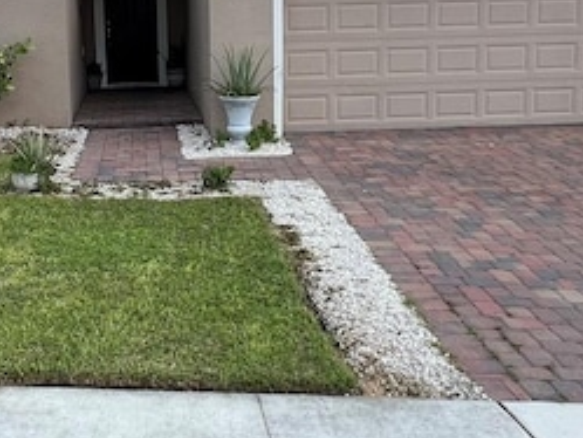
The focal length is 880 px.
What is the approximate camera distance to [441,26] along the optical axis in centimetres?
1038

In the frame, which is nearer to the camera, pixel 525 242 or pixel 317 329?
pixel 317 329

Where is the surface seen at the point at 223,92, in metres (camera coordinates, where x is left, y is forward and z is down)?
(0.75, 9.56, -1.39)

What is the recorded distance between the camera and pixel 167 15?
14873mm

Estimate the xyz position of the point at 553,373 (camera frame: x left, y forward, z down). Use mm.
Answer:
(-1228, 4432, 727)

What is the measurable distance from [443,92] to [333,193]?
11.2ft

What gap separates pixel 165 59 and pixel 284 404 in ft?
38.9

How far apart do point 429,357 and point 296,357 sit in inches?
27.1

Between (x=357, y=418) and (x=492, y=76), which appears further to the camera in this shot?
(x=492, y=76)

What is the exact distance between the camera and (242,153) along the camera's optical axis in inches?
369

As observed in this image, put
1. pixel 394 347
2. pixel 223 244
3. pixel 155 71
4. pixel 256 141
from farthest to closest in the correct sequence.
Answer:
pixel 155 71 → pixel 256 141 → pixel 223 244 → pixel 394 347

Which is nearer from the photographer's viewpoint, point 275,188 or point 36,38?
point 275,188

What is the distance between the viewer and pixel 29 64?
10.5 m

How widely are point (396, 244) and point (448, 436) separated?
2.71 meters

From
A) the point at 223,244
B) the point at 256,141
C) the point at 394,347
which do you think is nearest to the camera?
the point at 394,347

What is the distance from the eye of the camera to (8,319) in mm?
4483

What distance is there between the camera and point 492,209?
24.1ft

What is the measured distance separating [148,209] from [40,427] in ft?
11.5

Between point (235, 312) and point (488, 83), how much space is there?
266 inches

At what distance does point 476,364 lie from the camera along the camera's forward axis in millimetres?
4479

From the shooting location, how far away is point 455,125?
35.1 ft

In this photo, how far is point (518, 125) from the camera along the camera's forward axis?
35.6 ft

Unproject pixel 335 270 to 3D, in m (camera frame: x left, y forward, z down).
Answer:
(-0.27, 5.70, 0.32)
